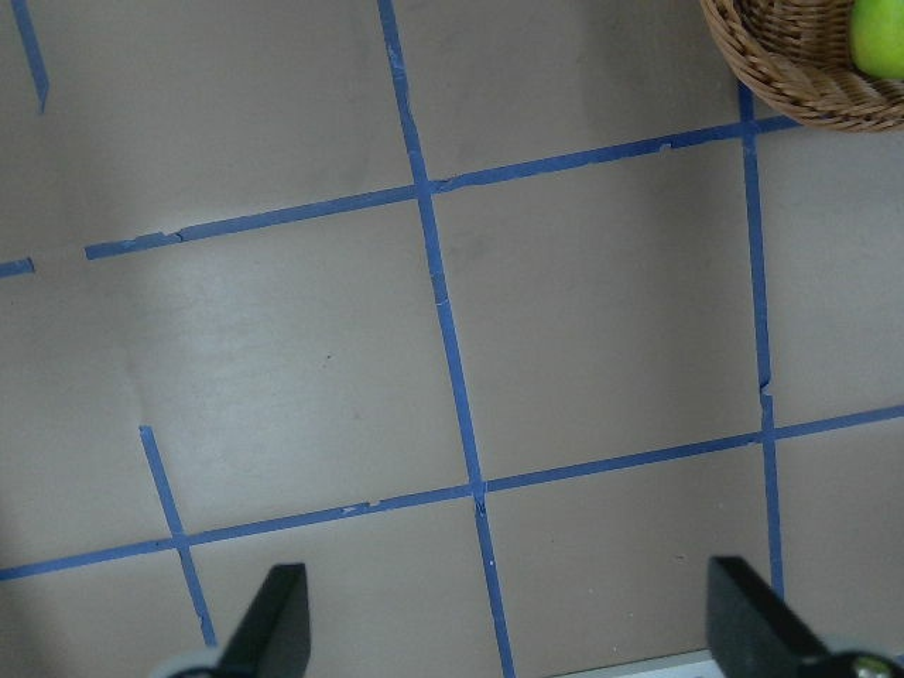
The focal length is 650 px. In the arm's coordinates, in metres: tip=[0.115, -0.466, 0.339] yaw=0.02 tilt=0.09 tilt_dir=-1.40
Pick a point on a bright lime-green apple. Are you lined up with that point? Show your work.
Bright lime-green apple: pixel (883, 62)
Where the gripper would land: (466, 335)
Gap right in the image ≈ 0.260 m
Gap up in the image ≈ 0.179 m
Image right, in the arm's axes = (cos(yaw), sin(yaw)) = (cos(0.02), sin(0.02)) = (1.000, 0.020)
Image up, in the arm's axes = (-sin(yaw), cos(yaw)) = (-0.020, 1.000)
Move = gap right * image right + gap up * image up = 0.260 * (1.000, 0.020) + 0.179 * (-0.020, 1.000) = (0.256, 0.184) m
Target = tip + move = (0.115, -0.466) + (0.256, 0.184) = (0.371, -0.282) m
Distance to move = sqrt(0.256^2 + 0.184^2) = 0.315 m
Lined up (within 0.02 m)? 0.315 >= 0.02, so no
